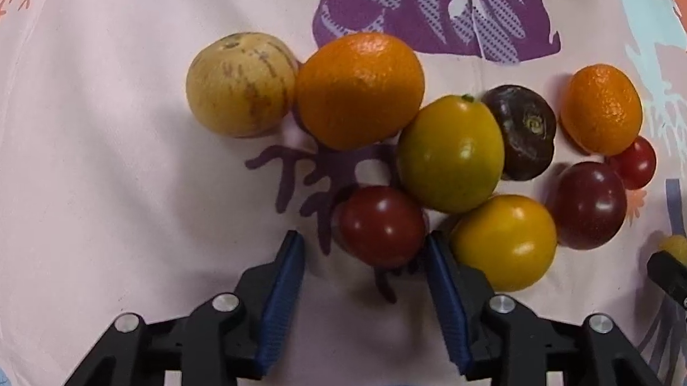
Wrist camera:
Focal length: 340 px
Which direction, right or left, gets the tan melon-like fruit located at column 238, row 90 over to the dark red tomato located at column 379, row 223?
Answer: right
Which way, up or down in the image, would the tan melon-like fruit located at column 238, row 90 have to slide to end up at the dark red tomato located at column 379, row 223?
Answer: down
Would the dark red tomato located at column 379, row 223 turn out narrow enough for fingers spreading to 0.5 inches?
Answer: no
